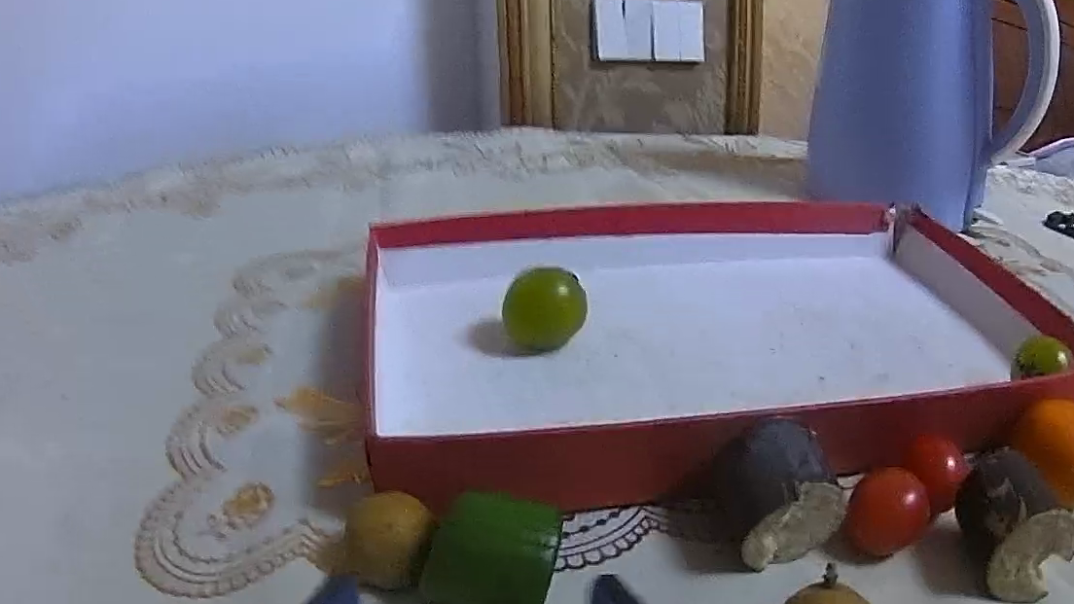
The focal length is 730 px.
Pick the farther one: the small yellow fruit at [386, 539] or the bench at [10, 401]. The bench
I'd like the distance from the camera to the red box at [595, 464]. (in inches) About 8.2 in
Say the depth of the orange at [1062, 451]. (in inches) About 7.5 in
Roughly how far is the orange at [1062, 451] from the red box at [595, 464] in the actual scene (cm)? About 17.0 cm
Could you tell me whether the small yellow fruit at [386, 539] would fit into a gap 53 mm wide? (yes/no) Yes
